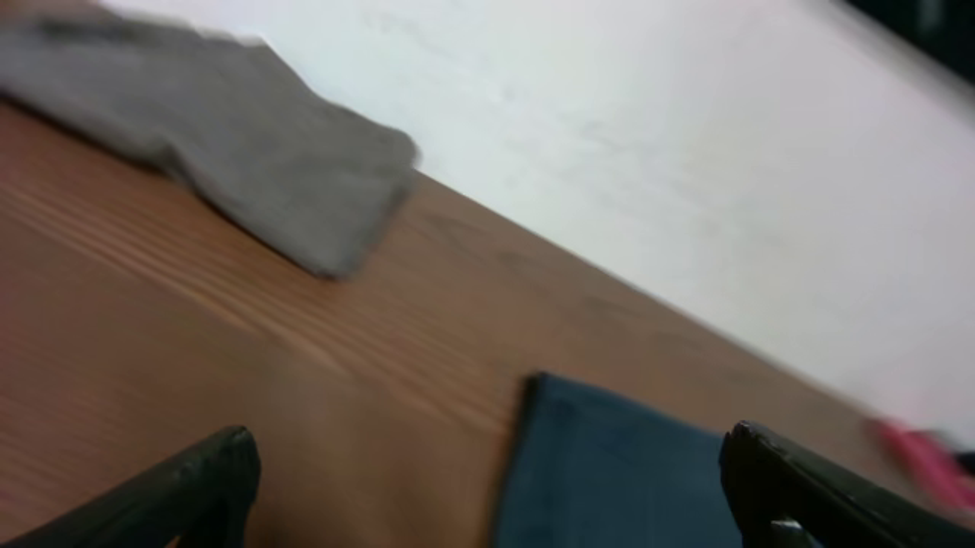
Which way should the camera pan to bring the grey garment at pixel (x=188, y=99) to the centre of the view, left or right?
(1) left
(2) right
(1)
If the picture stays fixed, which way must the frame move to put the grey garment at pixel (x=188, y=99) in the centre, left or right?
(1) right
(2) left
(2)
